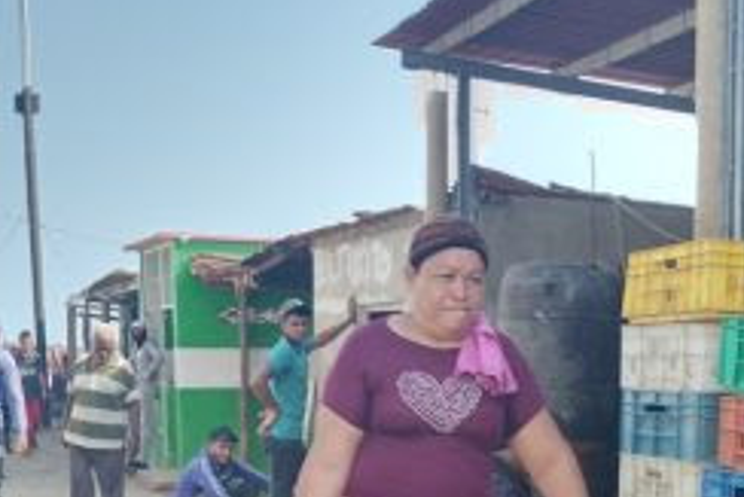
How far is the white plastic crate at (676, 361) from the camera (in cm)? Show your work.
Edge pixels: (620, 356), (719, 356)
True size ≈ 31.3 cm
Size in the image = 719 - 620 = 99 px
Focal length ≈ 1220 px
Distance = focal length * true size / size in the image = 1220 * 31.3 / 99 = 385.7 cm
